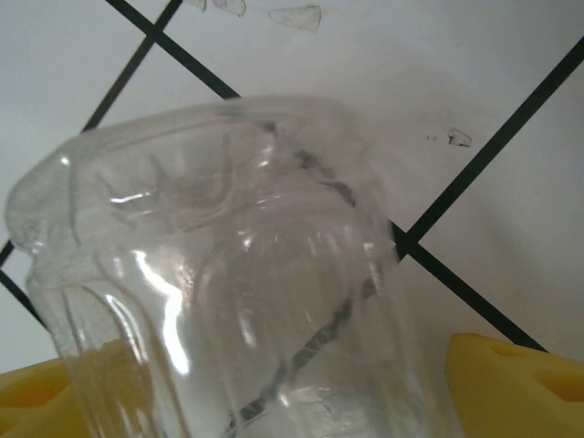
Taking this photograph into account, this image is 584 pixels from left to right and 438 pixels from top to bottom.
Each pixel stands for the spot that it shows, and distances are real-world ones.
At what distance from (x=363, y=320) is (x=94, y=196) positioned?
8.8 centimetres

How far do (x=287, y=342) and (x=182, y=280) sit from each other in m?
0.036

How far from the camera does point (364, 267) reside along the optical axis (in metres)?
0.101

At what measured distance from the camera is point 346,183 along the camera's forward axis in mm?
101

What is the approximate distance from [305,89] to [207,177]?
0.038m

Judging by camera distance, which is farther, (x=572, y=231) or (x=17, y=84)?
(x=17, y=84)

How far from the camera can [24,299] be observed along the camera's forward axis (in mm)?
125

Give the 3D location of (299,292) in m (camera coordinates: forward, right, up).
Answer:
(0.103, 0.002, -0.020)

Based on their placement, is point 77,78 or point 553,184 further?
point 77,78

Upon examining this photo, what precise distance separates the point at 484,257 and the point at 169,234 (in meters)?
0.088

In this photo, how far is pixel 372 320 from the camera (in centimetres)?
10.2

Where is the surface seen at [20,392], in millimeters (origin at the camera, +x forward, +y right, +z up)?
(69, -52, -33)

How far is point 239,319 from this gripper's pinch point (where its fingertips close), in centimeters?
2.2

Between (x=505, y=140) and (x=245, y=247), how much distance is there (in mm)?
76

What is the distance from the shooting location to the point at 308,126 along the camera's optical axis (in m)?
0.103

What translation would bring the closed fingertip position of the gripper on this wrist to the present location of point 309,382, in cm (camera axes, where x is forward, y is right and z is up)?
(1.2, 0.3, -1.2)

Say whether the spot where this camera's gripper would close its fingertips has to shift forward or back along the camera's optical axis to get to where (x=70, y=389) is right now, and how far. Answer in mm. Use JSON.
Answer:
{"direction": "back", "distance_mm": 27}

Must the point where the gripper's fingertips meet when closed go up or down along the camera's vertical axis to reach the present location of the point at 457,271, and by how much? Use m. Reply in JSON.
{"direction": "up", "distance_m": 0.021}

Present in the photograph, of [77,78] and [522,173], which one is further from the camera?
[77,78]

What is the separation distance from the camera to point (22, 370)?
0.072 metres

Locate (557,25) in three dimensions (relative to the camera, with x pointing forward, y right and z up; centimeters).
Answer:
(9.0, 6.7, 5.0)

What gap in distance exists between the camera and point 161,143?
0.358ft

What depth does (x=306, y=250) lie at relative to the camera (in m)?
0.102

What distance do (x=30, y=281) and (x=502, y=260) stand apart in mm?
148

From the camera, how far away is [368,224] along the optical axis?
0.330ft
